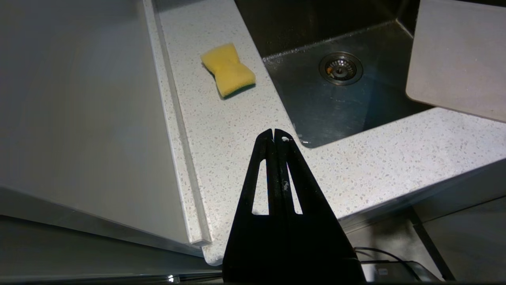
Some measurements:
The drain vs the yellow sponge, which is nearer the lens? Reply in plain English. Between the drain and the yellow sponge, the one that comes first in depth is the yellow sponge.
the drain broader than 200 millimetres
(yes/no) No
